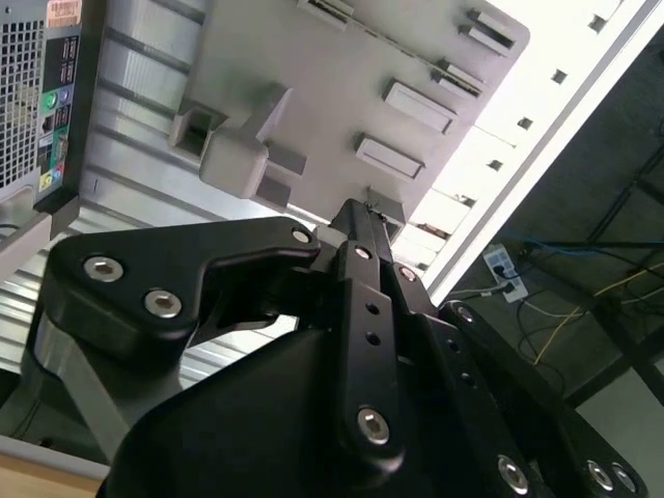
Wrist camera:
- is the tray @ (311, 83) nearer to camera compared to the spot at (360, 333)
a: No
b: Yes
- a
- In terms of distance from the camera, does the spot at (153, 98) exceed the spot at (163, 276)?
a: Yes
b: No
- a
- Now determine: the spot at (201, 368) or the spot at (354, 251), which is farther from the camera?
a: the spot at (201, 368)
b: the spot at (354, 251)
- a
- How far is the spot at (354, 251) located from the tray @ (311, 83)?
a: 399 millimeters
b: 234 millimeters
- b
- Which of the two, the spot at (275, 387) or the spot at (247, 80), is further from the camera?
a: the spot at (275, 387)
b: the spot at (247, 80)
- b
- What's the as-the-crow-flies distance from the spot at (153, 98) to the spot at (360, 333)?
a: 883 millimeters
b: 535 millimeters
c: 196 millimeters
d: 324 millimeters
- d
